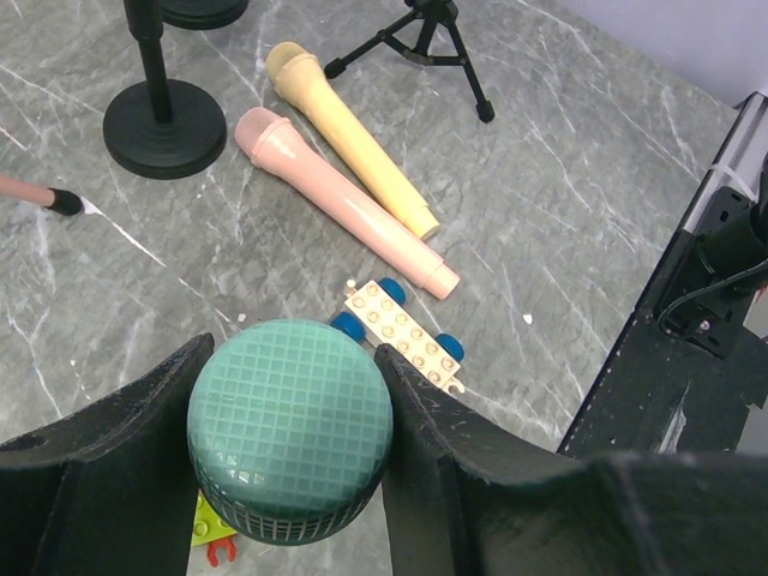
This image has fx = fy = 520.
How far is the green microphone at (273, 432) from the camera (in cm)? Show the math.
True size ≈ 3.7 cm
Endpoints: (187, 432), (391, 432)
Size in the image = 391 - 187 = 204 px
Distance from the camera = focal length · true size / size in the image = 520 · 3.7 / 204 = 9.4 cm
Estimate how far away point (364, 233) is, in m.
0.435
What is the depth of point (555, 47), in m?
0.617
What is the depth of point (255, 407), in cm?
9.0
